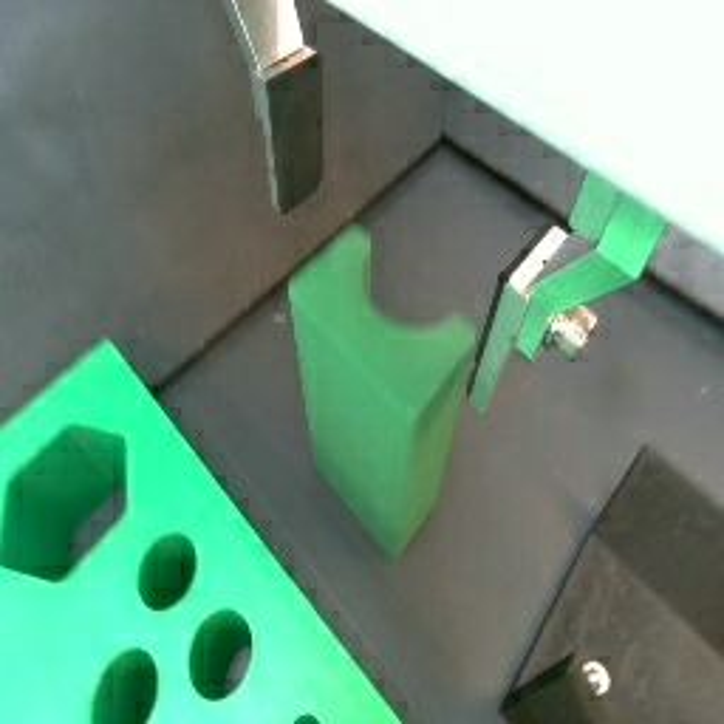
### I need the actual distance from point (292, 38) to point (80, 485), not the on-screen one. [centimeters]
18.0

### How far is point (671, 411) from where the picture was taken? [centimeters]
25.0

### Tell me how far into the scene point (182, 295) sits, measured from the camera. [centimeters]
25.6

